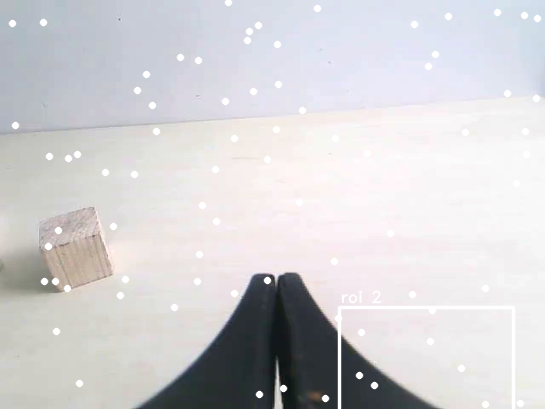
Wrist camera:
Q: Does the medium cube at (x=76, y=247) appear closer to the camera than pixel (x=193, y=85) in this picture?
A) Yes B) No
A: A) Yes
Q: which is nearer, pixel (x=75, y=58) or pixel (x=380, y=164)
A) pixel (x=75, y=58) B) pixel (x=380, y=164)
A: B) pixel (x=380, y=164)
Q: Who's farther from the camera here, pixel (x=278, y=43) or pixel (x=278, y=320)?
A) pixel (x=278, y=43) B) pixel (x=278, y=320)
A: A) pixel (x=278, y=43)
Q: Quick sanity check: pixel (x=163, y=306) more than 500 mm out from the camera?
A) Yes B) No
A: B) No
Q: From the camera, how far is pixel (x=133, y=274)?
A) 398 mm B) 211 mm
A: A) 398 mm
